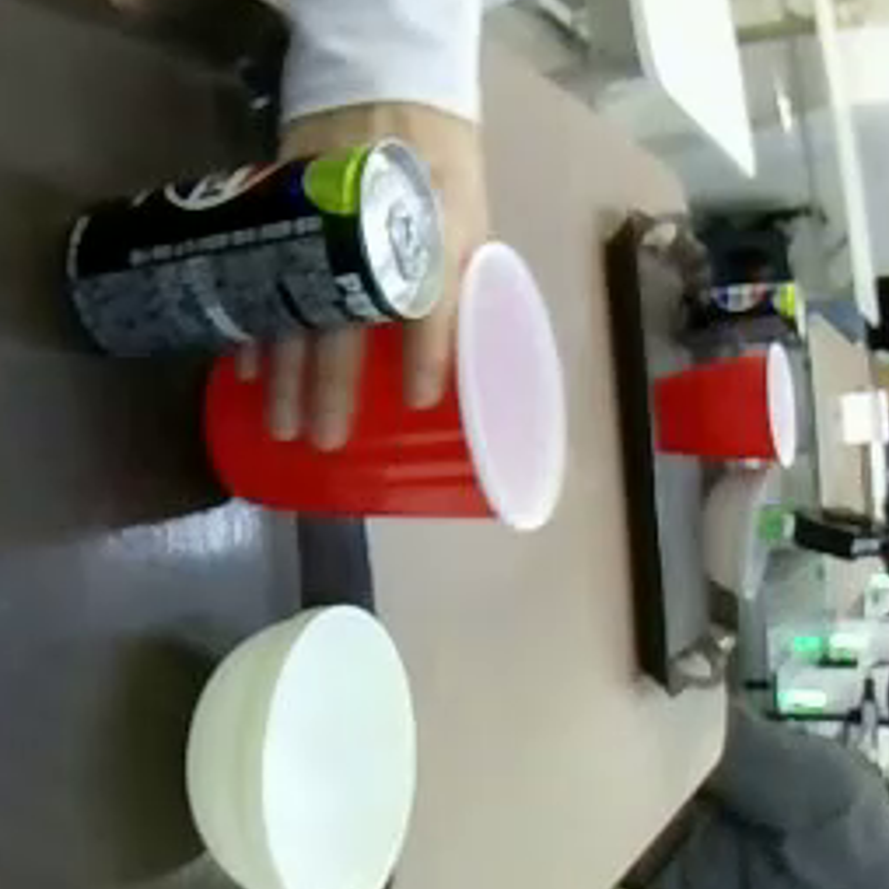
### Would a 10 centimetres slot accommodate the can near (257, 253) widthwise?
Yes.

